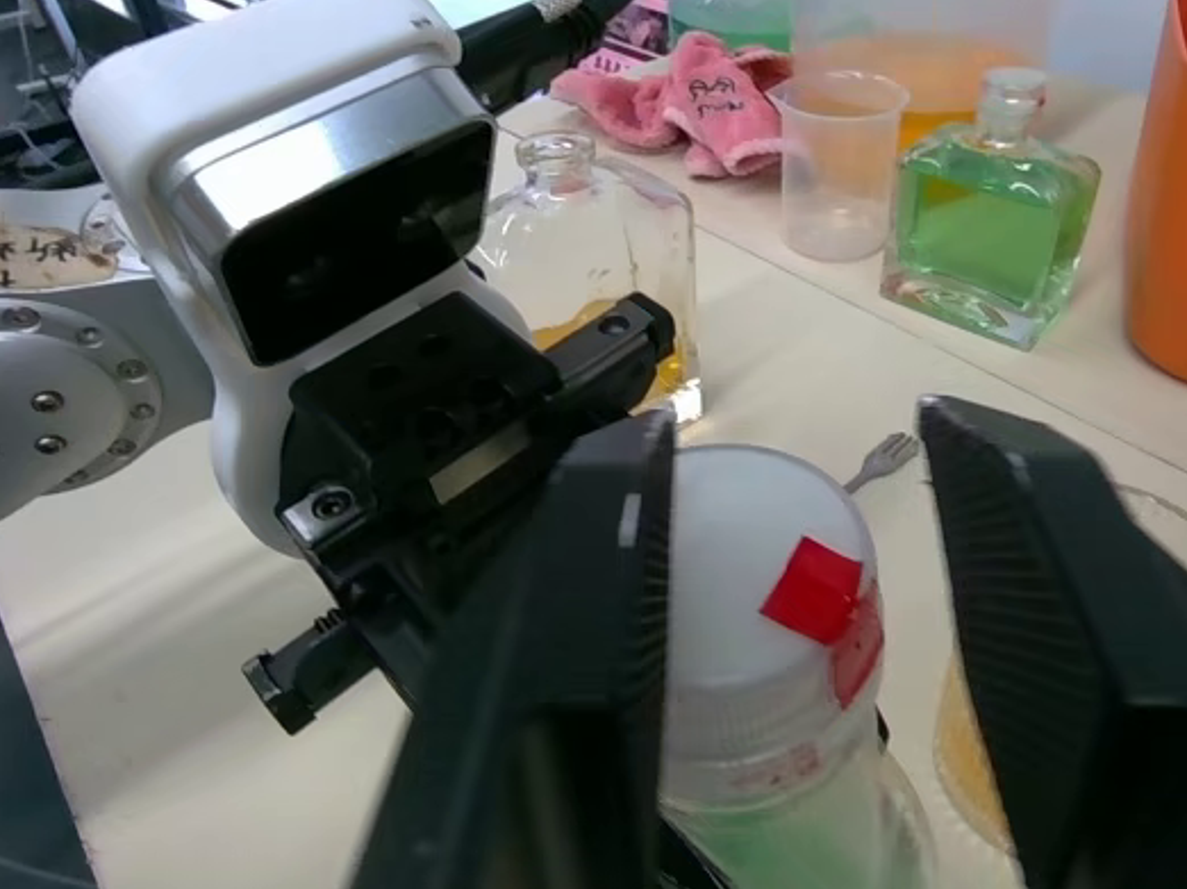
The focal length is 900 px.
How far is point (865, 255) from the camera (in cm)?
52.2
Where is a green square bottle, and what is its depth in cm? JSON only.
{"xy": [994, 203], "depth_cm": 42.7}
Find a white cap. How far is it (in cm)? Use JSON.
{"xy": [762, 694], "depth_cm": 9.7}
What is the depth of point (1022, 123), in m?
0.420
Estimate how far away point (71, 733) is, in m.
0.285
